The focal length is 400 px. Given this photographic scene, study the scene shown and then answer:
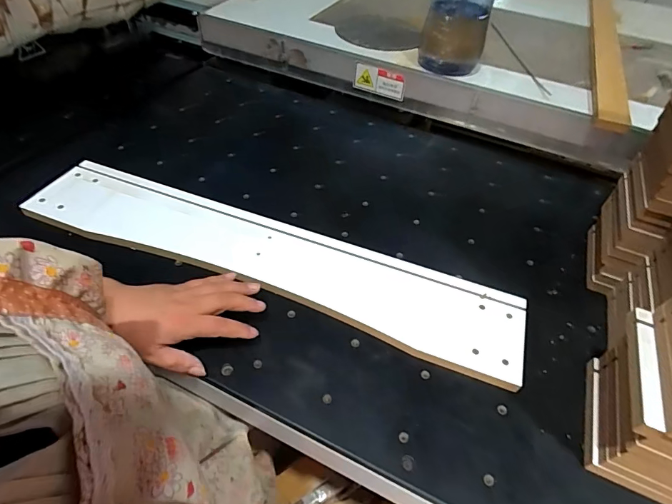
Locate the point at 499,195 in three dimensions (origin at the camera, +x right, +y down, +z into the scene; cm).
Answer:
(26.5, -9.1, 64.9)

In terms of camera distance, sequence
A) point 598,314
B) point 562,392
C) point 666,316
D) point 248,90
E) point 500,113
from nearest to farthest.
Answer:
point 666,316, point 562,392, point 598,314, point 500,113, point 248,90

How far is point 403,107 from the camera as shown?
0.759 meters

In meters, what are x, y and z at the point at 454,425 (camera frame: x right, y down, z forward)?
(0.118, 0.173, 0.399)

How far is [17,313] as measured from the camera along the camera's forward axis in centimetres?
24.7

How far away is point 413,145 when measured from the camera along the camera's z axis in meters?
0.735

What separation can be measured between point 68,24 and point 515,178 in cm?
75.3

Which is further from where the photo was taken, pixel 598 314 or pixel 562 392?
pixel 598 314

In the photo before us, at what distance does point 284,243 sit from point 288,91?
1.523ft

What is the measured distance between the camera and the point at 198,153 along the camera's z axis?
27.15 inches

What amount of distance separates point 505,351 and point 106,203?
554 mm

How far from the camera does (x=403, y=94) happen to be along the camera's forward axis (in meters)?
0.740

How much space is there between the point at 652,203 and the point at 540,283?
154mm

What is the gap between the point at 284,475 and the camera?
3.260ft

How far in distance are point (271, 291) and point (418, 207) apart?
0.272m

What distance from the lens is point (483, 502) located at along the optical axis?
1.156 feet

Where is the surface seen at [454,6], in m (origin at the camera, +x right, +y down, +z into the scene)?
(0.195, -0.405, 0.660)

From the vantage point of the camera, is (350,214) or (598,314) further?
(350,214)

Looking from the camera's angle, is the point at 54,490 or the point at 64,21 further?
the point at 64,21

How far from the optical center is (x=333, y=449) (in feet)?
1.258

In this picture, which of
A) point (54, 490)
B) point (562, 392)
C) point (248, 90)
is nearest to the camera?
point (54, 490)

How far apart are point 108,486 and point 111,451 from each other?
0.017 m

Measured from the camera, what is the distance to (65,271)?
283 mm
